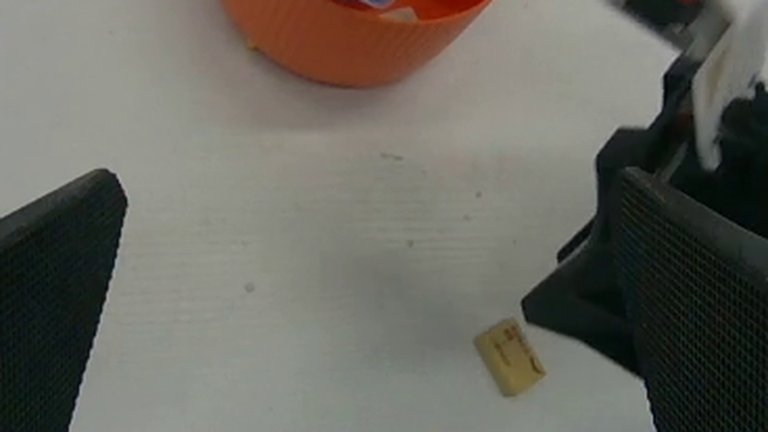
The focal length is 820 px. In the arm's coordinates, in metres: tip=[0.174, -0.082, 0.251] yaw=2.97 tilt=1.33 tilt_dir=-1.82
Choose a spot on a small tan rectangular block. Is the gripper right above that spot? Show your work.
Small tan rectangular block: pixel (508, 355)
Where the gripper would land: (195, 398)
Offset right in the picture ≈ 0.148 m
Offset up in the picture ≈ 0.025 m
Picture right, in the arm's axes = (cos(yaw), sin(yaw)) = (cos(2.97), sin(2.97)) = (-0.985, 0.171)
Picture up, in the arm's axes = (-sin(yaw), cos(yaw)) = (-0.171, -0.985)
Move = offset right × picture right + offset up × picture up = 0.148 × (-0.985, 0.171) + 0.025 × (-0.171, -0.985) = (-0.150, 0.001) m
Target = tip + move = (0.174, -0.082) + (-0.150, 0.001) = (0.024, -0.081) m
Distance to move = √((-0.150)² + 0.001²) = 0.150 m
Lined up (within 0.02 m)? 0.150 ≥ 0.02, so no
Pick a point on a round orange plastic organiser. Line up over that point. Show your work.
Round orange plastic organiser: pixel (328, 17)
Where the gripper would land: (195, 398)
Offset right in the picture ≈ 0.030 m
Offset up in the picture ≈ 0.147 m
Picture right, in the arm's axes = (cos(yaw), sin(yaw)) = (cos(2.97), sin(2.97)) = (-0.985, 0.171)
Picture up, in the arm's axes = (-sin(yaw), cos(yaw)) = (-0.171, -0.985)
Move = offset right × picture right + offset up × picture up = 0.030 × (-0.985, 0.171) + 0.147 × (-0.171, -0.985) = (-0.055, -0.140) m
Target = tip + move = (0.174, -0.082) + (-0.055, -0.140) = (0.119, -0.222) m
Distance to move = √((-0.055)² + (-0.140)²) = 0.150 m
Lined up before the move (within 0.02 m)? 0.150 ≥ 0.02, so no
